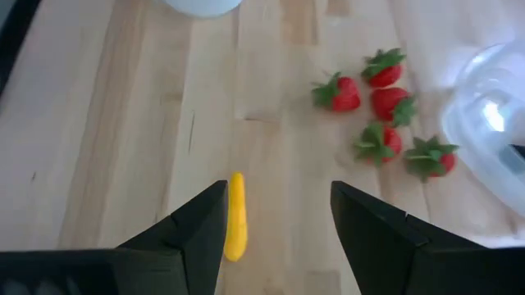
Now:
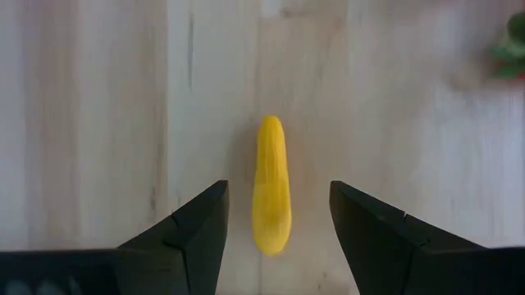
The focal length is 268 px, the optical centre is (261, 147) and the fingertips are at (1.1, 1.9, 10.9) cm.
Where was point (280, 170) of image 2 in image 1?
[241, 204]
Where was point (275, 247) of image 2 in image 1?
[236, 254]
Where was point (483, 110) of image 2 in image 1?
[357, 177]
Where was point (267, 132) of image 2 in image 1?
[234, 181]
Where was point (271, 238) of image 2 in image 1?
[234, 247]
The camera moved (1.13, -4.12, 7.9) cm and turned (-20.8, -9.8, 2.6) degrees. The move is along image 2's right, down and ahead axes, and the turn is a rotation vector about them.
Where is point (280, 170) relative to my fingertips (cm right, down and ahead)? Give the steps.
In image 1: (241, 204)
Lens distortion: small
Without the rotation = (241, 204) rotated by (20.8, 9.8, -2.6) degrees = (288, 105)
Parallax in y = 105 − 170 = -65 px
Pixels from centre = 105 − 147 = -42 px
Depth = (focal length × move down − pixels from centre × move ahead) ÷ parallax = (268 × (-4.12) − (-42) × 7.9) ÷ (-65) = (-1104.16 − (-331.8)) ÷ (-65) = -772.36 ÷ (-65) = 11.9 cm
Right of the camera = (x − centre x) × depth ÷ focal length = (280 − 261) × 11.9 ÷ 268 = 0.8 cm
Down from the camera = (y − centre y) × depth ÷ focal length = (170 − 147) × 11.9 ÷ 268 = 1.0 cm
From the fingertips = (right, down, depth) − fingertips = (0.8, 1.0, 11.9) − (1.1, 1.9, 10.9) = (-0.3, -0.9, 1.0) cm
Between the fingers? maybe
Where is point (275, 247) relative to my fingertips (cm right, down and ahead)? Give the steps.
In image 1: (236, 254)
Lens distortion: small
Without the rotation = (236, 254) rotated by (20.8, 9.8, -2.6) degrees = (285, 151)
Parallax in y = 151 − 247 = -96 px
Pixels from centre = 151 − 147 = 4 px
Depth = (focal length × move down − pixels from centre × move ahead) ÷ parallax = (268 × (-4.12) − 4 × 7.9) ÷ (-96) = (-1104.16 − 31.6) ÷ (-96) = -1135.76 ÷ (-96) = 11.8 cm
Right of the camera = (x − centre x) × depth ÷ focal length = (275 − 261) × 11.8 ÷ 268 = 0.6 cm
Down from the camera = (y − centre y) × depth ÷ focal length = (247 − 147) × 11.8 ÷ 268 = 4.4 cm
From the fingertips = (right, down, depth) − fingertips = (0.6, 4.4, 11.8) − (1.1, 1.9, 10.9) = (-0.5, 2.5, 0.9) cm
Between the fingers? no
